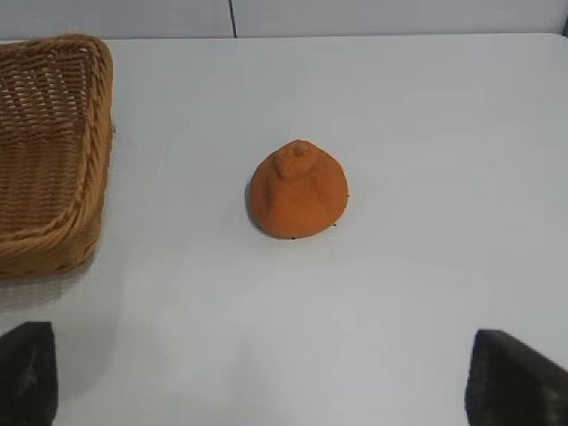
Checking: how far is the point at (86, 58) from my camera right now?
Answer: 51.2 centimeters.
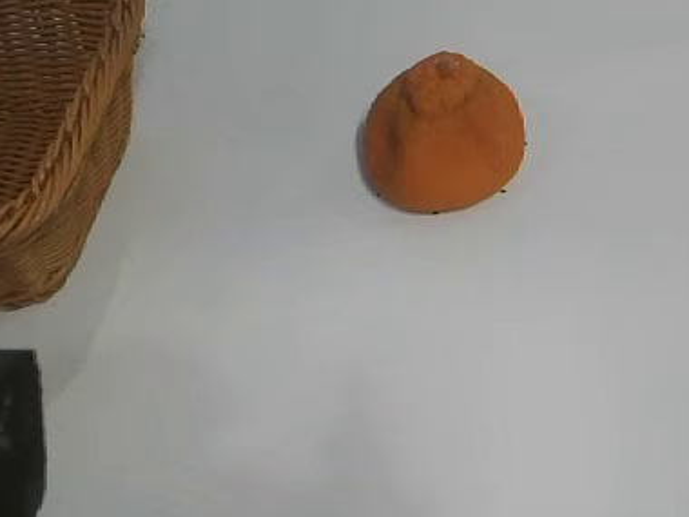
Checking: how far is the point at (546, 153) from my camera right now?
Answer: 48.6 centimeters.
